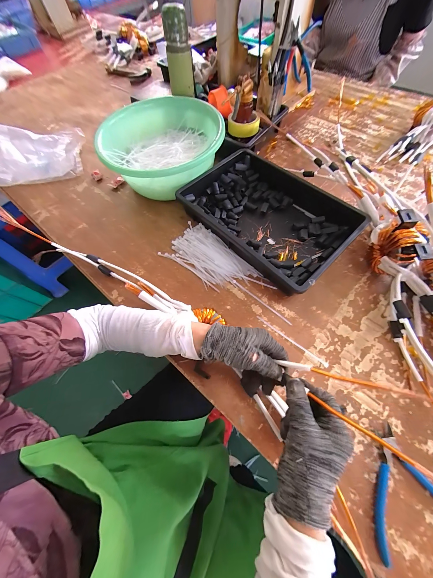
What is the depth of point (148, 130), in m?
0.474
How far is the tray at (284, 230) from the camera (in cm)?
47.0
